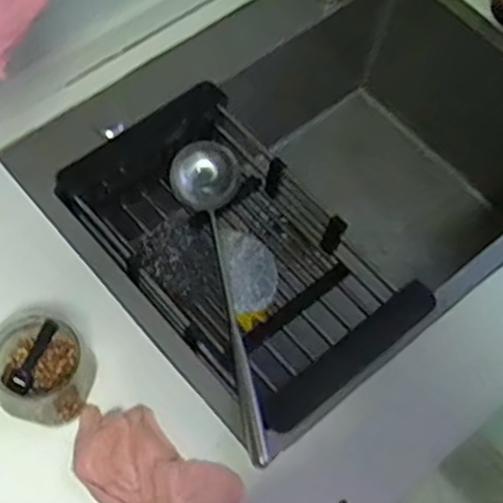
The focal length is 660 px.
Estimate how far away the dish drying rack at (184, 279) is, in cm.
76.0
